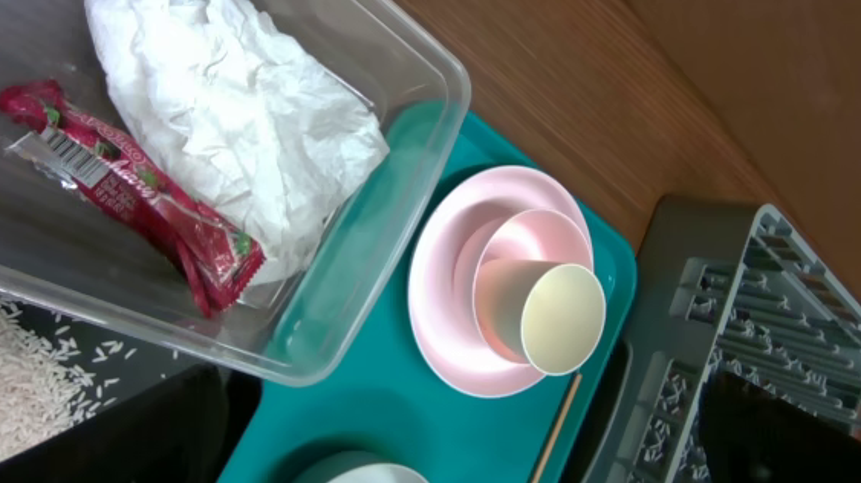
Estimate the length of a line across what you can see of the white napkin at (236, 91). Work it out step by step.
Actual size ≈ 10.0 cm
Endpoints: (153, 158), (297, 42)
Size in the image = √((297 - 153)² + (158 - 42)²) = 185 px
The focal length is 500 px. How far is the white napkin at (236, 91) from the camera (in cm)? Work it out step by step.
Distance = focal length · actual size / size in the image = 500 · 10.0 / 185 = 27.0 cm
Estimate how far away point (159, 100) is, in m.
0.248
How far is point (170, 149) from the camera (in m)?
0.252
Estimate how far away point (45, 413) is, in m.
0.256
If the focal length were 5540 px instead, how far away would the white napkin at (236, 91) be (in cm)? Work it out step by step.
Distance = focal length · actual size / size in the image = 5540 · 10.0 / 185 = 299.5 cm
